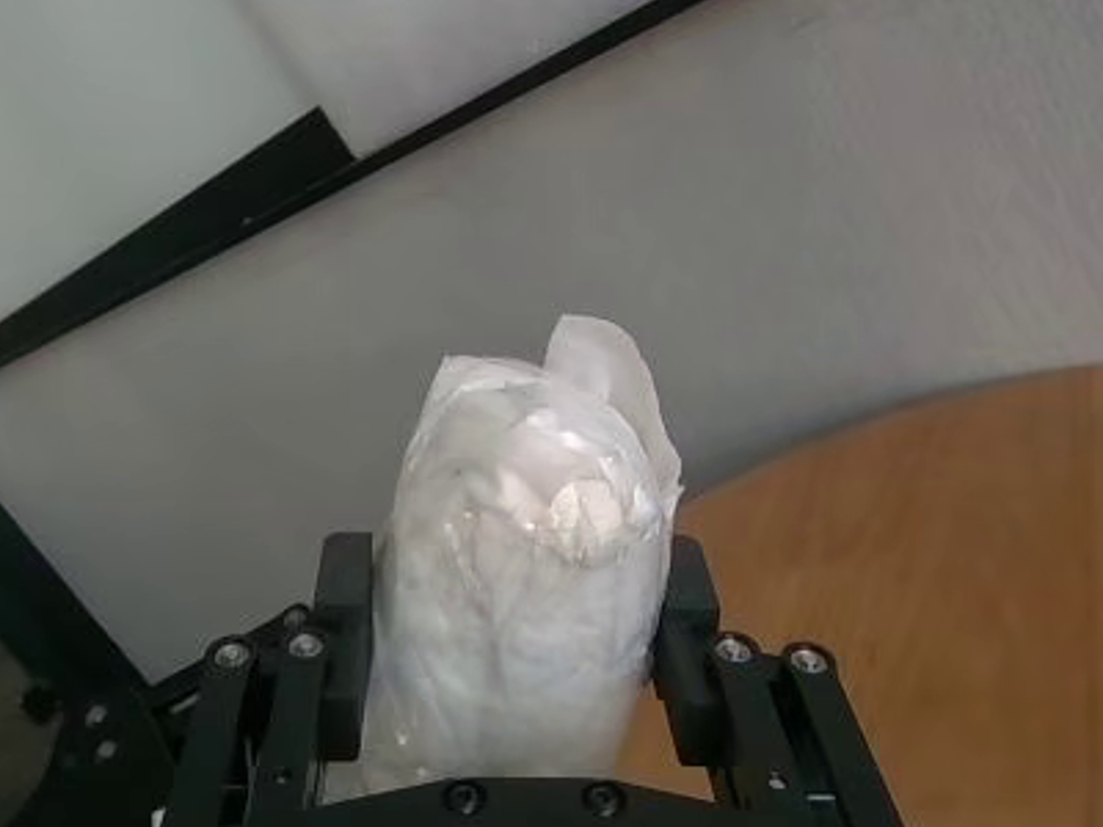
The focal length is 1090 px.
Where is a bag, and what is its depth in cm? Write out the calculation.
Location: (536, 503)
Opposite edges: (383, 540), (660, 600)
Size in pixels = √((660 - 383)² + (600 - 540)²) = 283 px
Real size ≈ 4.2 cm
Distance from the camera = focal length × real size / size in pixels = 1090 × 4.2 / 283 = 16.2 cm
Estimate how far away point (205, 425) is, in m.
1.25
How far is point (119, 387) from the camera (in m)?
1.36
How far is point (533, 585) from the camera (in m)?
0.15
